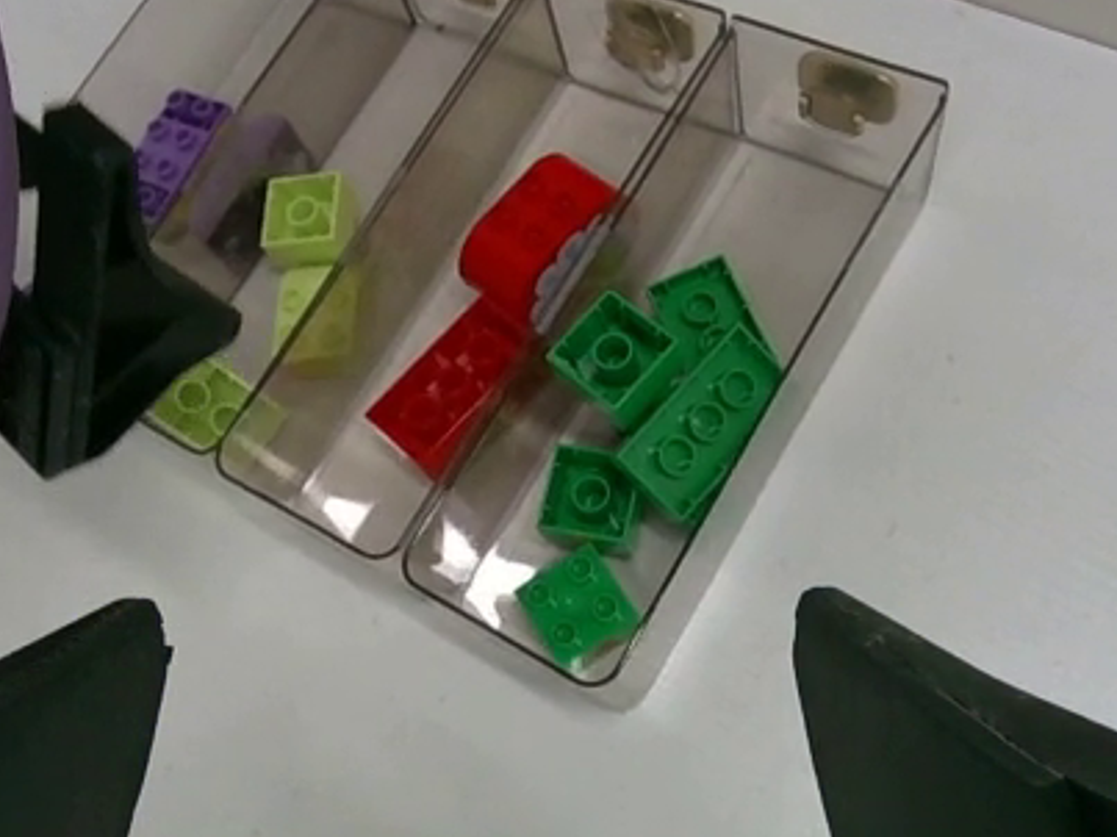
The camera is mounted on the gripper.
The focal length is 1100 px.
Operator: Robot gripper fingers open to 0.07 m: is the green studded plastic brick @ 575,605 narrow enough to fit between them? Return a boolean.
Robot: true
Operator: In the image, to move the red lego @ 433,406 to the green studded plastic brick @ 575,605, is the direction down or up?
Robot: down
